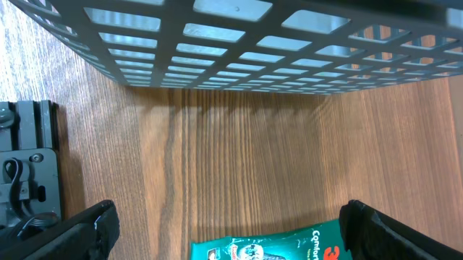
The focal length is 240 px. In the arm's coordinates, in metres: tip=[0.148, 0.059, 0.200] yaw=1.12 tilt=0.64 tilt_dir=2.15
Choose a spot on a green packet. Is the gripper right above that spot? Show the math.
Green packet: pixel (312, 243)
Spot straight below the gripper: (168, 169)
Gap right in the picture: about 0.207 m
Gap up in the picture: about -0.110 m
Picture right, in the arm's axes = (cos(yaw), sin(yaw)) = (cos(1.12), sin(1.12)) = (0.436, 0.900)
Picture up, in the arm's axes = (-sin(yaw), cos(yaw)) = (-0.900, 0.436)
Move = gap right * picture right + gap up * picture up = 0.207 * (0.436, 0.900) + (-0.110) * (-0.900, 0.436) = (0.189, 0.138) m
Goal = tip + move = (0.148, 0.059) + (0.189, 0.138) = (0.337, 0.197) m
Length of the move = sqrt(0.189^2 + 0.138^2) = 0.234 m
Lined up (within 0.02 m)? 0.234 >= 0.02, so no
